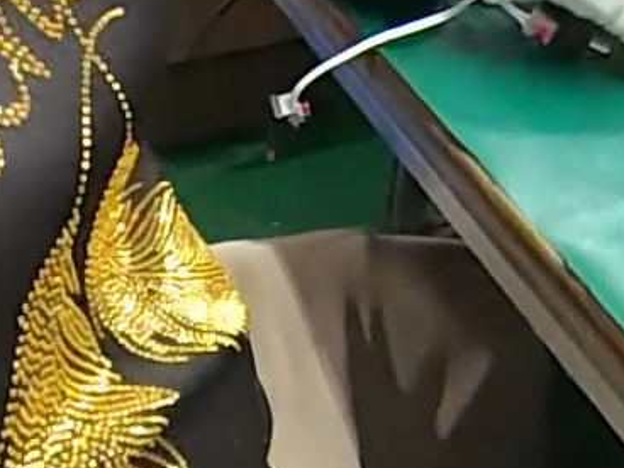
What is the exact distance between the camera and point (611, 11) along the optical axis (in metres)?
0.39

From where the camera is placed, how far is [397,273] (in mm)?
612

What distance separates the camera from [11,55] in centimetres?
20.3

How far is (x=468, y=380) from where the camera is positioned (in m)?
0.60

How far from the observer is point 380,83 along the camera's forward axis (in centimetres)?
44.2

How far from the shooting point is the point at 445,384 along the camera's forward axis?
59.2 cm

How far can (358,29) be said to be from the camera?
18.14 inches

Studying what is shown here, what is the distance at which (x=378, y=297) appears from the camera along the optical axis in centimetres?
59.1

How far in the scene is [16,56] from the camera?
8.03 inches
